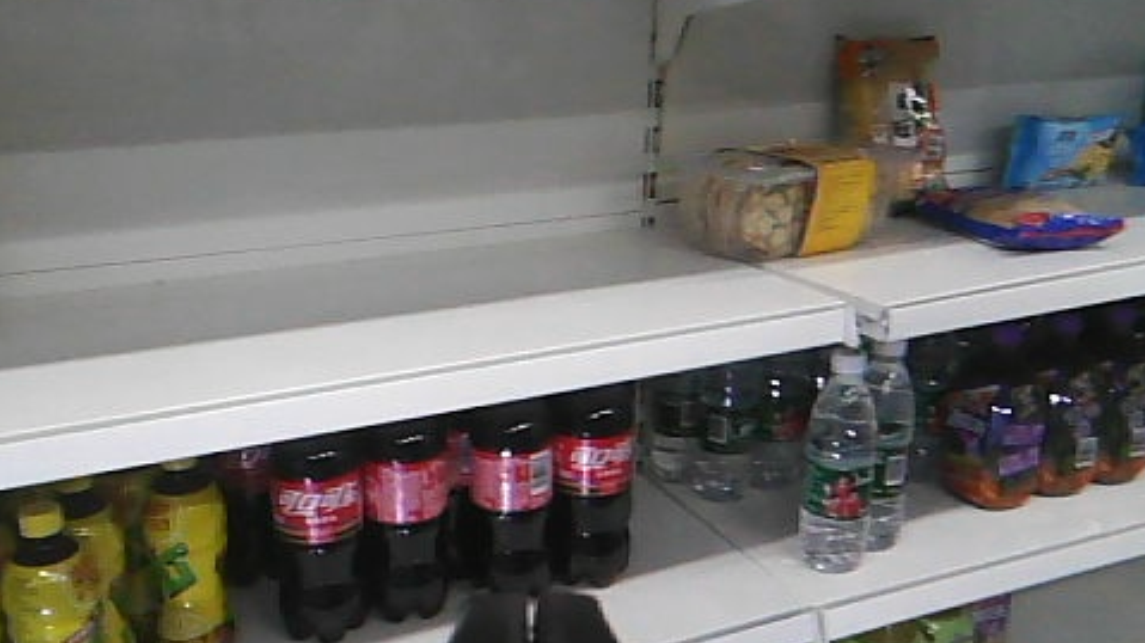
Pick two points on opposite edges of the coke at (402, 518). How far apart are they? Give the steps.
True span ≈ 6.8 cm
Opposite edges: (367, 518), (444, 520)
Span in the image = √((444 - 367)² + (520 - 518)²) = 77 px
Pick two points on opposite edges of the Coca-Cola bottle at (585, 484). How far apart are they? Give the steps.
True span ≈ 7.0 cm
Opposite edges: (555, 484), (629, 484)
Span in the image = 629 - 555 = 74 px
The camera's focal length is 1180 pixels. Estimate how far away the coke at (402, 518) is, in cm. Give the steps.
Distance = focal length × true span / span in the image = 1180 × 6.8 / 77 = 104.2 cm
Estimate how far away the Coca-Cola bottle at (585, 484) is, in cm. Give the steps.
Distance = focal length × true span / span in the image = 1180 × 7.0 / 74 = 111.6 cm
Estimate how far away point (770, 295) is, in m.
1.023
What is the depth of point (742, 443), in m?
1.304
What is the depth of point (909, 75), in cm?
128.7
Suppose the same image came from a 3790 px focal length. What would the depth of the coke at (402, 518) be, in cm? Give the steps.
Distance = focal length × true span / span in the image = 3790 × 6.8 / 77 = 334.7 cm
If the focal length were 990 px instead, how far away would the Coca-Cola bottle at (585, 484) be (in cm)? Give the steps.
Distance = focal length × true span / span in the image = 990 × 7.0 / 74 = 93.6 cm
